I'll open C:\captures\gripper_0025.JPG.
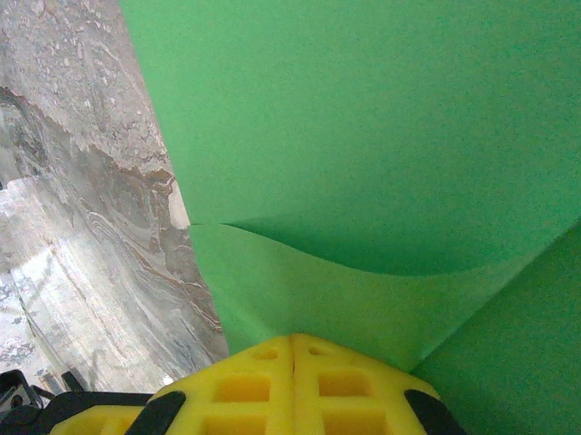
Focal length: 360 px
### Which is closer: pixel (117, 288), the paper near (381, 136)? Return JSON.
{"answer": "paper near (381, 136)"}

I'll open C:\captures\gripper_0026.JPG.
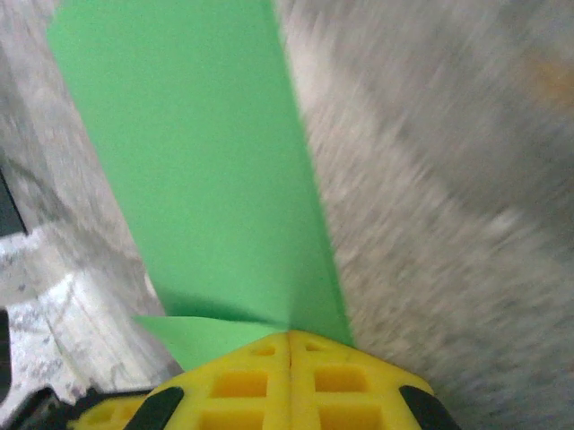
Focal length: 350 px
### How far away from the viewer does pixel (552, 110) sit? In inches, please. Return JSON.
{"answer_in": 1.6}

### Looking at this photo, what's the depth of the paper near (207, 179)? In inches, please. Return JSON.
{"answer_in": 3.7}

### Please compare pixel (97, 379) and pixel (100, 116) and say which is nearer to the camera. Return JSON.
{"answer": "pixel (100, 116)"}

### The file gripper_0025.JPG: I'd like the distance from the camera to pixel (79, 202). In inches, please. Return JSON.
{"answer_in": 7.2}

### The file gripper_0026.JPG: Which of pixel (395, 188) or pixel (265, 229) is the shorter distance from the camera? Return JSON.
{"answer": "pixel (395, 188)"}

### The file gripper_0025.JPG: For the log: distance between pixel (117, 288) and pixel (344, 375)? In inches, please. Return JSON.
{"answer_in": 6.1}

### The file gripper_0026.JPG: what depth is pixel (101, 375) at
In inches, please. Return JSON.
{"answer_in": 15.6}

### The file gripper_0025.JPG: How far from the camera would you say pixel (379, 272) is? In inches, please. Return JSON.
{"answer_in": 2.7}

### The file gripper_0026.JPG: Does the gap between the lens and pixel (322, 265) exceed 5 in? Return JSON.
{"answer": false}

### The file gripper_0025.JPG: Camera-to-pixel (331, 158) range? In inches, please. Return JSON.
{"answer_in": 2.6}

